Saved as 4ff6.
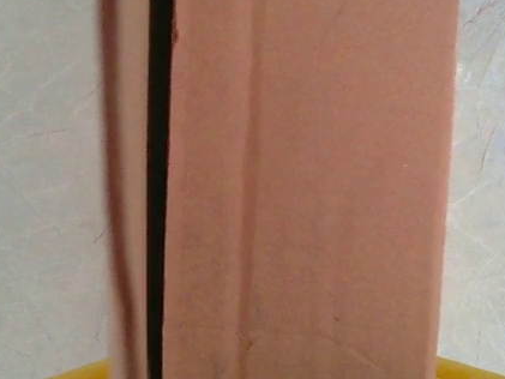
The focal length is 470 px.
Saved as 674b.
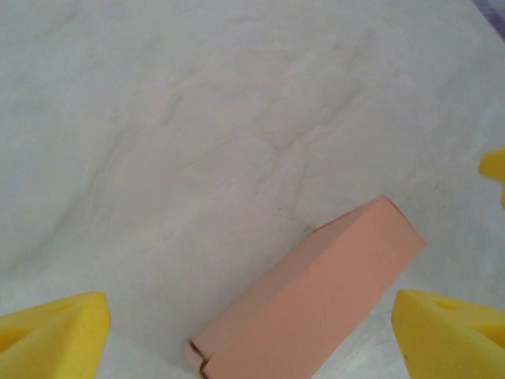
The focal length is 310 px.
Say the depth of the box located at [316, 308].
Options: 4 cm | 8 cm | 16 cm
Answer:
16 cm
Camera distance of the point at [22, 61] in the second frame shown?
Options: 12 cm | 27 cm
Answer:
27 cm
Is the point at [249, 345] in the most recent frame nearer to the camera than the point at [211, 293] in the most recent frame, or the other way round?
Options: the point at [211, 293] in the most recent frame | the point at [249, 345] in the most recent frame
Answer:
the point at [249, 345] in the most recent frame
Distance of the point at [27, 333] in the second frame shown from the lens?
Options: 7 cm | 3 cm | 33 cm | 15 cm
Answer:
7 cm
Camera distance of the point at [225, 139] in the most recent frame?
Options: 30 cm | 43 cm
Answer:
30 cm
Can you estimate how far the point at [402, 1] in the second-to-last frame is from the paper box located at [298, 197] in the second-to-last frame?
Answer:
3 cm
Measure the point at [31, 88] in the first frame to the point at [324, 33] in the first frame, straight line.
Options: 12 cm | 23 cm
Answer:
12 cm
